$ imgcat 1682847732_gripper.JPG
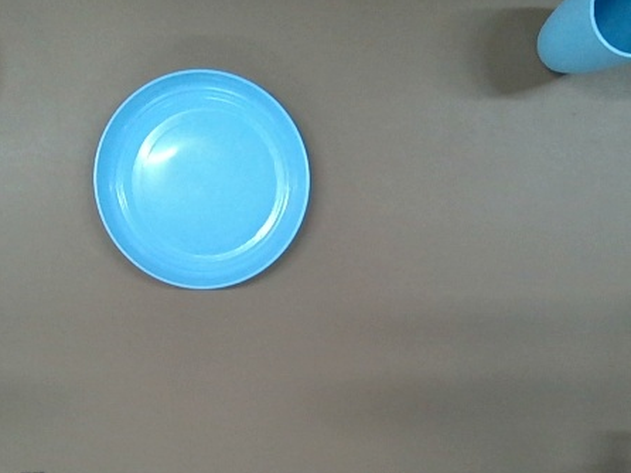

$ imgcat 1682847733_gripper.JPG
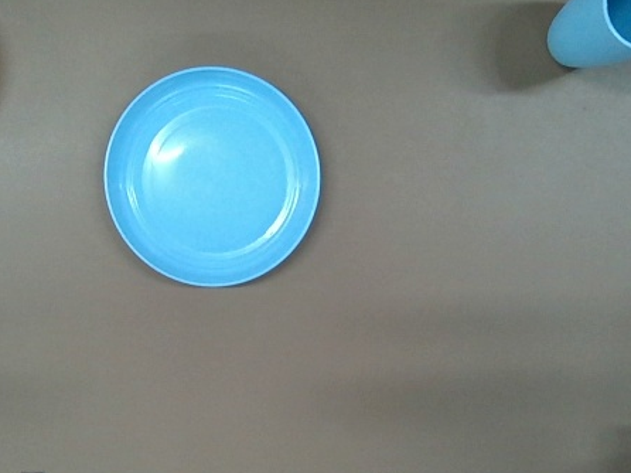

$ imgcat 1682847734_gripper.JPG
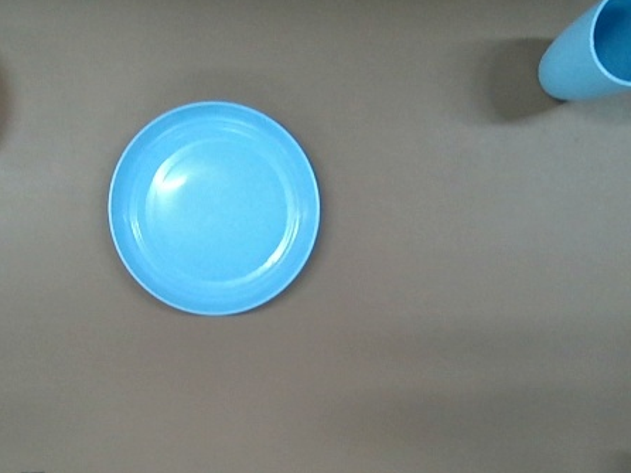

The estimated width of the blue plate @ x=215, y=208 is 20.2 centimetres.
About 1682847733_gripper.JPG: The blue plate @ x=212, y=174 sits 51.9 centimetres from the camera.
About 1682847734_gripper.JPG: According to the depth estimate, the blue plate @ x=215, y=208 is 53.2 centimetres from the camera.
